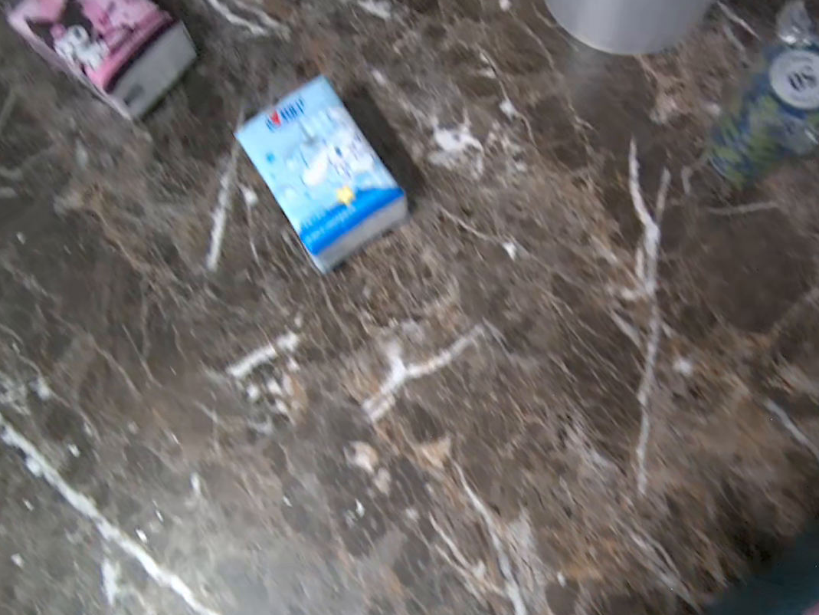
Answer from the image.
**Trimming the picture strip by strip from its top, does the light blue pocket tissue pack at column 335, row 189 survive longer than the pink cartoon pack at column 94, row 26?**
yes

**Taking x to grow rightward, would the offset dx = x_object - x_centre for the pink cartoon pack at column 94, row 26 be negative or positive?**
negative

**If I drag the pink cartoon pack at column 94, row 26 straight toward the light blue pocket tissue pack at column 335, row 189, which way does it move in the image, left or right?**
right

